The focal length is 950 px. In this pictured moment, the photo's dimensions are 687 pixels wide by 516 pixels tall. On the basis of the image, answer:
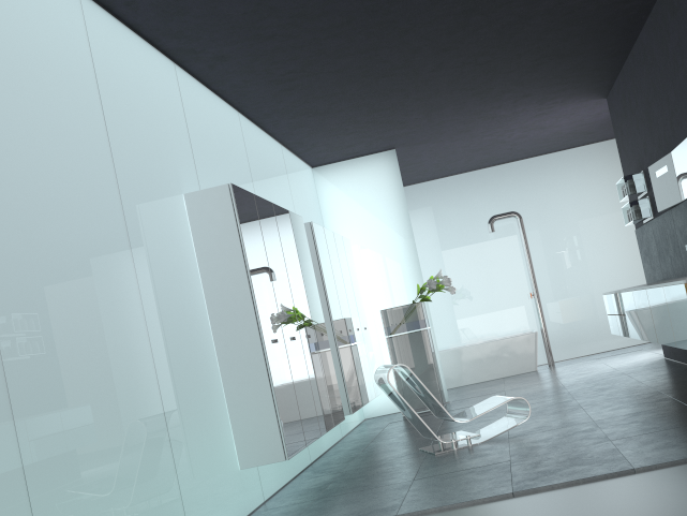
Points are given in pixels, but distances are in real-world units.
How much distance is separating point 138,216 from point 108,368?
4.56 feet

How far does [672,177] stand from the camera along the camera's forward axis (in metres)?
9.92

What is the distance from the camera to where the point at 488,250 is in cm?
1744

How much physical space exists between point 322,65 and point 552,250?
9.17 m

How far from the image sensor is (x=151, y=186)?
6942mm

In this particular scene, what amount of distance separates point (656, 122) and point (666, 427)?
174 inches

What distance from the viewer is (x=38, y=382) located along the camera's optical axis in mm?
4664

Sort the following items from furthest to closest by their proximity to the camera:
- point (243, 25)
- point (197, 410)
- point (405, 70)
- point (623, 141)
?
point (623, 141) → point (405, 70) → point (243, 25) → point (197, 410)

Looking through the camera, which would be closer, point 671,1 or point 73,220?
point 73,220

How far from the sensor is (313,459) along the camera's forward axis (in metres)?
9.99

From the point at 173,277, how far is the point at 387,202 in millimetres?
7281

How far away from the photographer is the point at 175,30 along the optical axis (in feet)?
24.7

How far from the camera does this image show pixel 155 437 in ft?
19.5

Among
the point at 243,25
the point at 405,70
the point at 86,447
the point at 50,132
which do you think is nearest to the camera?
the point at 86,447

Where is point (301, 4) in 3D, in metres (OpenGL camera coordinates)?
(-0.32, 1.96, -7.48)

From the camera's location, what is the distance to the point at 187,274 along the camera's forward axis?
727cm

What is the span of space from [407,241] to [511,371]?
12.1 ft

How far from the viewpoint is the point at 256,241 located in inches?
313

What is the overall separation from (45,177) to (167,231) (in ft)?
6.02

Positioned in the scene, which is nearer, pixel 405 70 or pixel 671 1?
pixel 671 1

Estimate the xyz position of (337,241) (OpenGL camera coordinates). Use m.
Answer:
(-0.08, 0.20, -12.27)

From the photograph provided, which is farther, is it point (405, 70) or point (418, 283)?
point (418, 283)

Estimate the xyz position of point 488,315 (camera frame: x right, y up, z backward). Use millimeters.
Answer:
(2670, -1067, -17373)
